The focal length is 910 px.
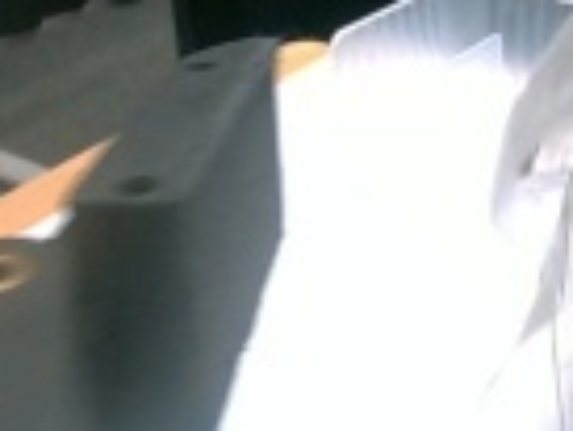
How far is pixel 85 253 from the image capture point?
0.275ft

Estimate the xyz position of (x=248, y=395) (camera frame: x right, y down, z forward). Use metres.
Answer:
(-0.014, 0.077, 0.410)

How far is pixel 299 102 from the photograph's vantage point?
0.649 m

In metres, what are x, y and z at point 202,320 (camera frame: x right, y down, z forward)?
(-0.007, 0.009, 0.087)

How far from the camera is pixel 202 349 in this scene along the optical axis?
88mm

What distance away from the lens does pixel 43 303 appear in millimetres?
77

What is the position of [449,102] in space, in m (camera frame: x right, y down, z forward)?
(0.096, -0.066, 0.526)

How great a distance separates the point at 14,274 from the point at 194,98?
0.028m

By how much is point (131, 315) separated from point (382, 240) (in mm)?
412

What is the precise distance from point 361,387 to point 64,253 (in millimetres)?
331

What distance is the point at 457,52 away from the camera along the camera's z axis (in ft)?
1.849

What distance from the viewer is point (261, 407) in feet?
1.321

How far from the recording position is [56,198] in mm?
577

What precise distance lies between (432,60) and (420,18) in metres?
0.028

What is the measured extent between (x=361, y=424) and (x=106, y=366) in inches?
12.18

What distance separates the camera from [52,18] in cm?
259.7

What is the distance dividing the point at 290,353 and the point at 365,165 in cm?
13.0

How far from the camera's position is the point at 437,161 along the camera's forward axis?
47.1cm

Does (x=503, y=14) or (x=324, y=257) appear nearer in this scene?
(x=324, y=257)
